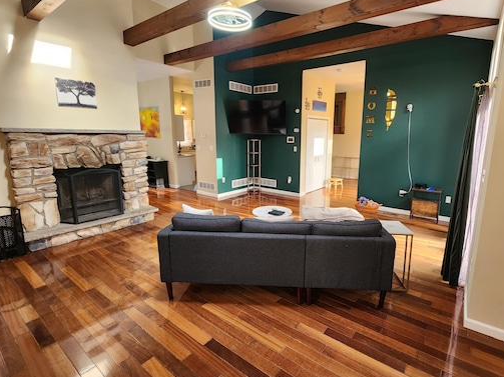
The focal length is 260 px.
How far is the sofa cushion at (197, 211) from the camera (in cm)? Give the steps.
Opposite edges: (181, 207), (214, 213)
Real span ~ 33.0 cm
Span in the image = sqrt((214 - 181)**2 + (213 - 207)**2) = 34 px
Depth = focal length * real span / span in the image = 260 * 33.0 / 34 = 252.4 cm
